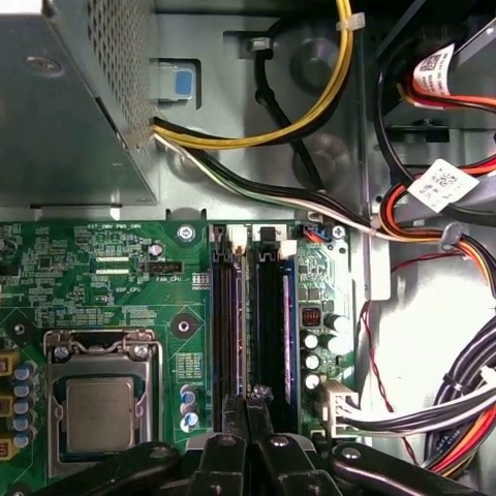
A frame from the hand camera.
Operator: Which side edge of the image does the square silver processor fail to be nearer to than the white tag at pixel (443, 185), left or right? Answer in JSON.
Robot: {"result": "right"}
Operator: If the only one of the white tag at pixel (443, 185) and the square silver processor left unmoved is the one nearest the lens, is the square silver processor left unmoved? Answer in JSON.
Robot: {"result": "no"}
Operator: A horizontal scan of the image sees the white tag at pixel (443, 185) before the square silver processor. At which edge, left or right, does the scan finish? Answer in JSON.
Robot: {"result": "left"}
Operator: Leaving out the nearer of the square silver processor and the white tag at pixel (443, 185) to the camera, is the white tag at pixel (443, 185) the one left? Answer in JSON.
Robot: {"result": "no"}
